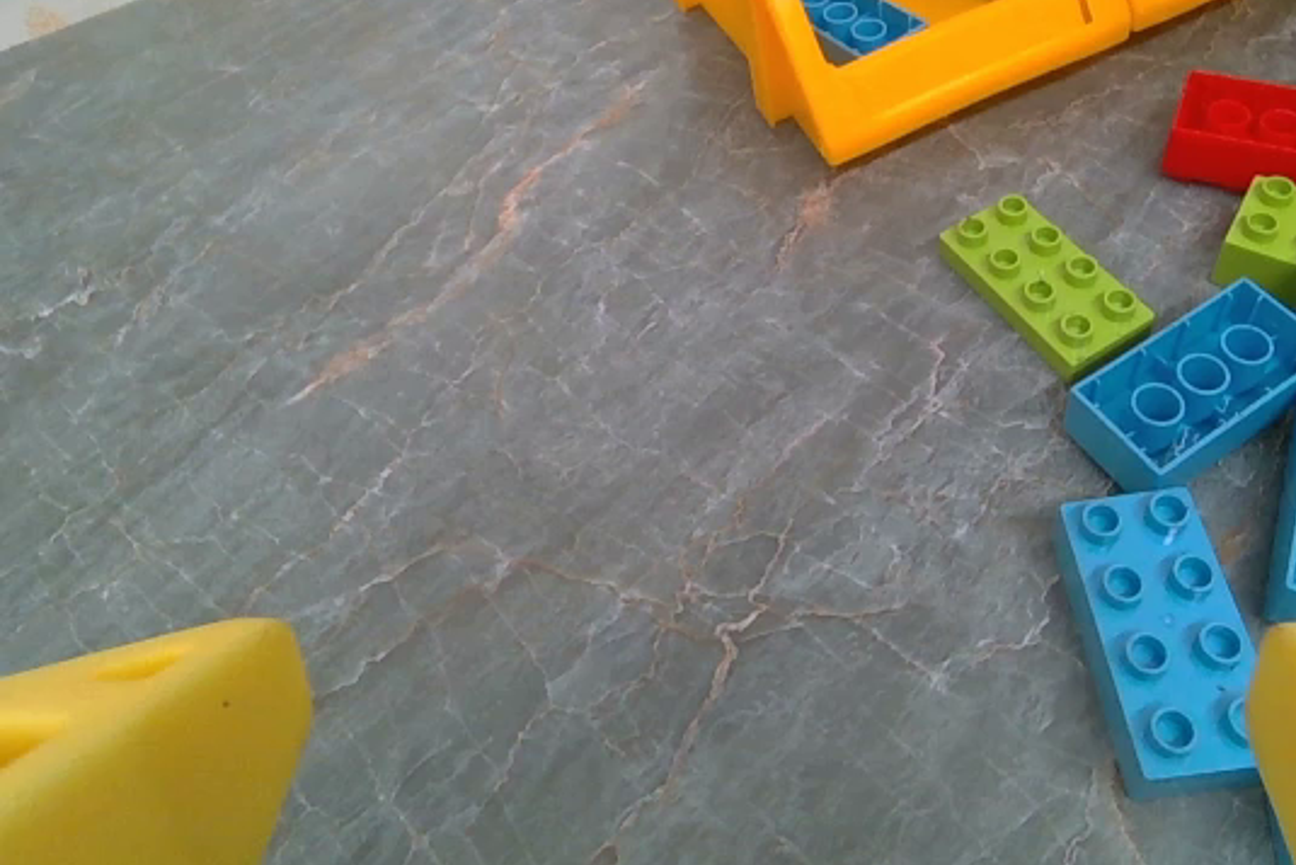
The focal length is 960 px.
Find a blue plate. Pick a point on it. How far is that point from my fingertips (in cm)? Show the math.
Where the fingertips would meet: pixel (775, 667), depth ≈ 9.4 cm
Blue plate: pixel (1163, 640), depth ≈ 20.6 cm
Ahead = object depth − fingertip depth = 20.6 − 9.4 = 11.2 cm
Right of the fingertips ≈ 8.6 cm
Down from the fingertips ≈ 3.6 cm
Straight-line distance = √(ahead² + right² + down²) = √(11.2² + 8.6² + 3.6²) = 14.6 cm
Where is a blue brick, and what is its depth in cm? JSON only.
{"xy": [844, 6], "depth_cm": 36.5}
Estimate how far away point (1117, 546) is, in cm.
22.5
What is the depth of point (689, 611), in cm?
24.8
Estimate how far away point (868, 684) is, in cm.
23.1
